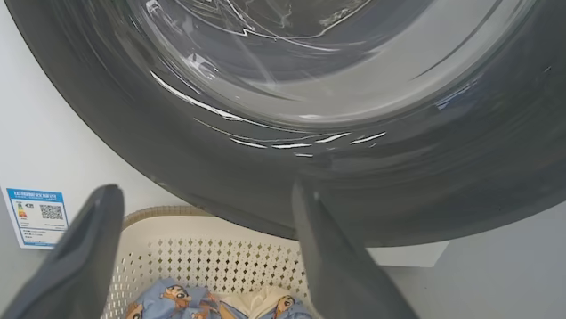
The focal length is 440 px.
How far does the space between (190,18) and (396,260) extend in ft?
1.448

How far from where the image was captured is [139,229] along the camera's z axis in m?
0.501

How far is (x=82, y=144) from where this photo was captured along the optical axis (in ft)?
1.495

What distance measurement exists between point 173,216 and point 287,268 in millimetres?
157

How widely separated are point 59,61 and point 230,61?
0.162 m

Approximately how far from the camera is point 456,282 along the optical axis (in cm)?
68.9

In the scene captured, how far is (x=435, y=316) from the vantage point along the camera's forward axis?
637mm

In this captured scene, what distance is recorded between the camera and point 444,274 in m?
0.697

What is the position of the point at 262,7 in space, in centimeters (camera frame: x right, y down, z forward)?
(-2.0, -15.0, 42.8)

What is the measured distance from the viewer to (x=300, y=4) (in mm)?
433

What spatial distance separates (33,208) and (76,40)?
0.263 m

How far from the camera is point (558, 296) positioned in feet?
2.314

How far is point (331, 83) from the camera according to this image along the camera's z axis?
1.484 ft

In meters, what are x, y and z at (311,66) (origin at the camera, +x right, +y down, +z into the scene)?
(0.029, -0.094, 0.450)

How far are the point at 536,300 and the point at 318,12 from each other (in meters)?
0.534

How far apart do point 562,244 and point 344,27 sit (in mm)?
584

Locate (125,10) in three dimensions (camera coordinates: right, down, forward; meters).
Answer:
(-0.136, -0.129, 0.359)

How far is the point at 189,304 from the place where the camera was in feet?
1.695
